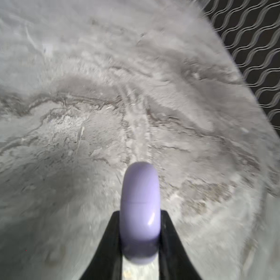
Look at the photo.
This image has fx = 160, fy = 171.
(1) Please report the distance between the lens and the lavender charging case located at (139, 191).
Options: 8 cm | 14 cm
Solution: 8 cm
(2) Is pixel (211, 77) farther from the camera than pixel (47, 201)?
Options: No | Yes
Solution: Yes
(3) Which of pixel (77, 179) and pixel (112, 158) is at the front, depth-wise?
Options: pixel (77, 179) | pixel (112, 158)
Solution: pixel (77, 179)
